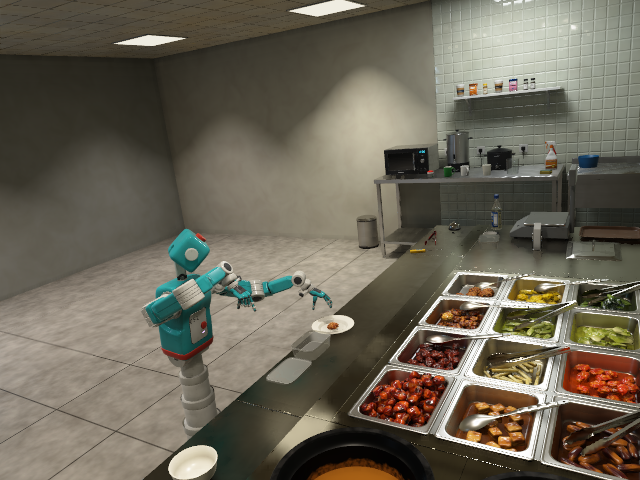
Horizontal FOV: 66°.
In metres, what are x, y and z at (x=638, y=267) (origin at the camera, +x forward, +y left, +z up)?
(2.434, -1.581, -0.137)

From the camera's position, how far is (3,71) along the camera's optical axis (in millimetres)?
5470

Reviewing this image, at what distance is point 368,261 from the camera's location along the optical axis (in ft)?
18.003

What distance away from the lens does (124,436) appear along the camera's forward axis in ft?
9.429

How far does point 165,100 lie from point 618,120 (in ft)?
19.312

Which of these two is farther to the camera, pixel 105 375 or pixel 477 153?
pixel 477 153

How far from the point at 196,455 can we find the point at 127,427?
5.975 ft

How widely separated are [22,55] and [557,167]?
597.5 cm

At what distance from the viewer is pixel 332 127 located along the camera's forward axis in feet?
20.000

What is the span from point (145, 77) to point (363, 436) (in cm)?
697.4

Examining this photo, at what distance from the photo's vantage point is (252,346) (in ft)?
12.472

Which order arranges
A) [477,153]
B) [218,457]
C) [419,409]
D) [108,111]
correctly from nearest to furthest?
[218,457] → [419,409] → [477,153] → [108,111]

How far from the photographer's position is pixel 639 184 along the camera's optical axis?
4.135 metres

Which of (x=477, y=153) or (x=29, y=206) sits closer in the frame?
(x=477, y=153)

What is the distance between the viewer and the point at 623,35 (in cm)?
440.0

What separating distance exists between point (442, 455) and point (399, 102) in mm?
4806

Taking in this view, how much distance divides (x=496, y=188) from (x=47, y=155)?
207.58 inches

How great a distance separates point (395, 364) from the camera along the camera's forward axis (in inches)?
70.67

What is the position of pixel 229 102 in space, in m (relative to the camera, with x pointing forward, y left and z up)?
(6.770, 1.250, 1.899)

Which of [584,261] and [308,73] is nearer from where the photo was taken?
[584,261]

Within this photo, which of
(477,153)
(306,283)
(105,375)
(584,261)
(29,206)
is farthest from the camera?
(29,206)

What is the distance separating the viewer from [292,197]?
263.66 inches

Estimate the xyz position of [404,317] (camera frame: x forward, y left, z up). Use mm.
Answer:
(2176, -375, -344)
